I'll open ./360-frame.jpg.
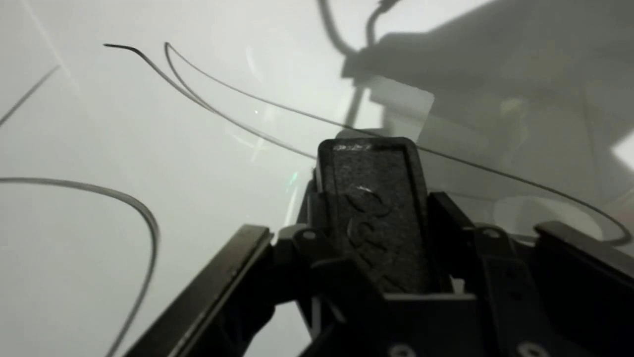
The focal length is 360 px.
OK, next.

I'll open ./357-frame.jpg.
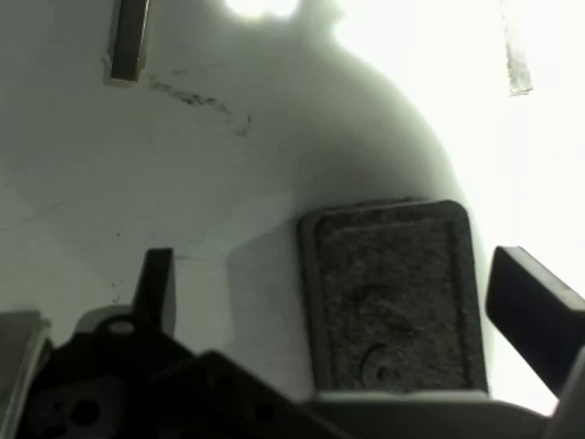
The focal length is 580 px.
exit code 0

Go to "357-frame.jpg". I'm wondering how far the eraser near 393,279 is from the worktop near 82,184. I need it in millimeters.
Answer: 111
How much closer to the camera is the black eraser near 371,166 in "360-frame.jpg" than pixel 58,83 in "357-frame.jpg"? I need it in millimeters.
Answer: 31
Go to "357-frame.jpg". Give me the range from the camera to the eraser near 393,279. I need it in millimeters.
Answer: 181
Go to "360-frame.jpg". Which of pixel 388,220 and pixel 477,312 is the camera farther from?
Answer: pixel 388,220
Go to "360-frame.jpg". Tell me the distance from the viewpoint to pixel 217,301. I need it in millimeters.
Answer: 90
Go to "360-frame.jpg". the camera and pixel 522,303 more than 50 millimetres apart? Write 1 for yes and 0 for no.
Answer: 1
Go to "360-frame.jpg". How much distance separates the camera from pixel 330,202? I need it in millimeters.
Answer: 156
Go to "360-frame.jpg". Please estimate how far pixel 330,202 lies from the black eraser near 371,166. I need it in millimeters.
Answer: 29
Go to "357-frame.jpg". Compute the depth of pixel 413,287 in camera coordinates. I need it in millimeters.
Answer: 181
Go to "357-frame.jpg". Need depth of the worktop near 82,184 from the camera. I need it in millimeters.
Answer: 200
